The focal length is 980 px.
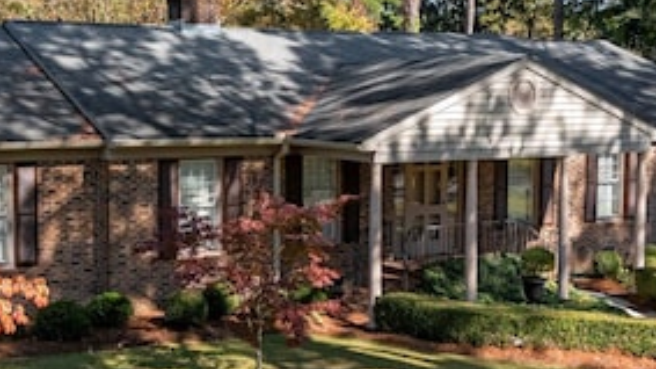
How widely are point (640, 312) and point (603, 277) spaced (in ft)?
9.57

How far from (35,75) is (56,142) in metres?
2.82

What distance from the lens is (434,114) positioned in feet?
56.2

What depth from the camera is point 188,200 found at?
17744 millimetres

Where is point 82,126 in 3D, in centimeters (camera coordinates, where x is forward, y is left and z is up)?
(1662, 425, 100)

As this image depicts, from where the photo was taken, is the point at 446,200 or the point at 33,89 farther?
the point at 446,200

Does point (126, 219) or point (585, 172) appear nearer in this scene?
point (126, 219)

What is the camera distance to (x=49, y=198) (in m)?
16.4

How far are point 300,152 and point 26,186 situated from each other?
16.6 ft

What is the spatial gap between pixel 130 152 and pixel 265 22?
2587 cm

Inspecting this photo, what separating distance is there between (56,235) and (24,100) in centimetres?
251

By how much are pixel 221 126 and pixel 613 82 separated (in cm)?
1229

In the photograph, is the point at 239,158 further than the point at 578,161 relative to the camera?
No

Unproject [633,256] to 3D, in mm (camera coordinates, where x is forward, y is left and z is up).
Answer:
(21159, -6385, -1504)

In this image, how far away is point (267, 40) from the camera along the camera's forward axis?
915 inches

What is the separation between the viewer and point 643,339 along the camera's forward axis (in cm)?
1561

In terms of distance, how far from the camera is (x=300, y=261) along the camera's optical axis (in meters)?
12.9

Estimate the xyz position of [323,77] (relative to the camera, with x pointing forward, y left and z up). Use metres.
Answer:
(21.95, 0.12, 2.39)

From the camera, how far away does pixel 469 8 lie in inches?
1623

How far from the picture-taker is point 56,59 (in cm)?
1893

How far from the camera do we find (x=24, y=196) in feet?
52.8
